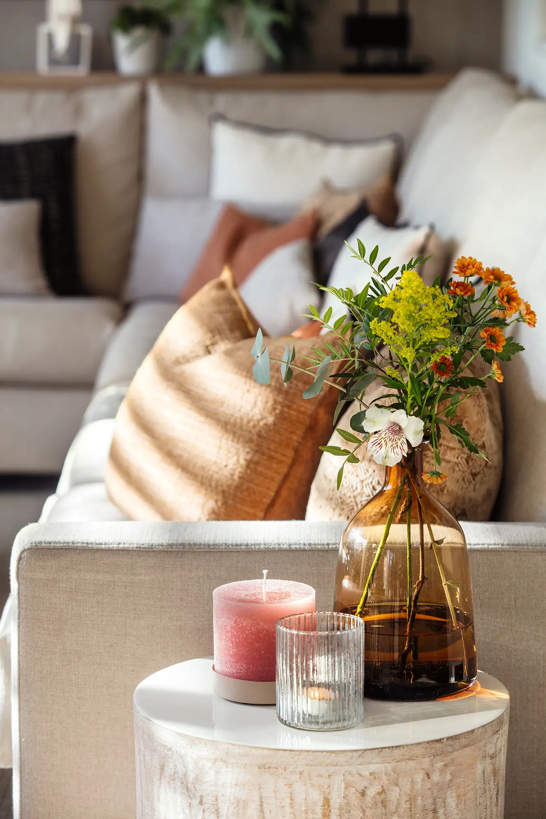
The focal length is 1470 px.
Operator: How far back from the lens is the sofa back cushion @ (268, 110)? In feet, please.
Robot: 13.7
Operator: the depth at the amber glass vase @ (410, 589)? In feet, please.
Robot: 4.8
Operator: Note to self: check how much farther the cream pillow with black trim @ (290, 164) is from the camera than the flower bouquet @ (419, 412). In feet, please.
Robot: 8.2
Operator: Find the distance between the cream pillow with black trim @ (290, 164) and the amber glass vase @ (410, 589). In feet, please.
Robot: 8.7
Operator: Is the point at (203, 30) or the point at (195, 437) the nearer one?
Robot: point at (195, 437)
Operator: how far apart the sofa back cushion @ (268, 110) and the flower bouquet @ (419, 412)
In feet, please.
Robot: 9.3
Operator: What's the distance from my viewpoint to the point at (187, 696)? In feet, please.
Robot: 4.9
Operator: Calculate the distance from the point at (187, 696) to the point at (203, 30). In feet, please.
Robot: 9.9
